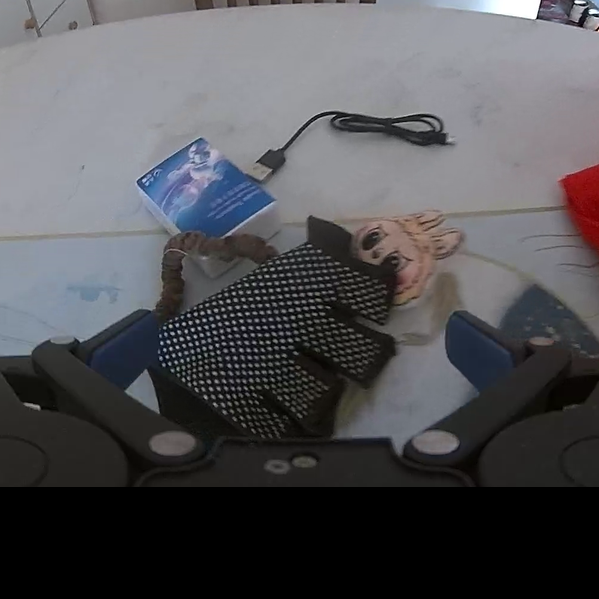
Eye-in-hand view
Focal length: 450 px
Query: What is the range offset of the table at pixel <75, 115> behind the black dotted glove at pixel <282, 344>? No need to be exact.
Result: 14 centimeters.
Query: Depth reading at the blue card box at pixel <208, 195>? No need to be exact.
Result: 24 centimeters.
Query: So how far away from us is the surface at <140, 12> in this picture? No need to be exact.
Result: 104 centimeters.
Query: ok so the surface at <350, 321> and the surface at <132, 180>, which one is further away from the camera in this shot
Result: The surface at <132, 180>.
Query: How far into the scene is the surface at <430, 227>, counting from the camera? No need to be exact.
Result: 22 centimeters.
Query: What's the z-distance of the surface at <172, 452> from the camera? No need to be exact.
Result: 6 centimeters.
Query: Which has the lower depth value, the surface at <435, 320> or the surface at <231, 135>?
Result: The surface at <435, 320>.
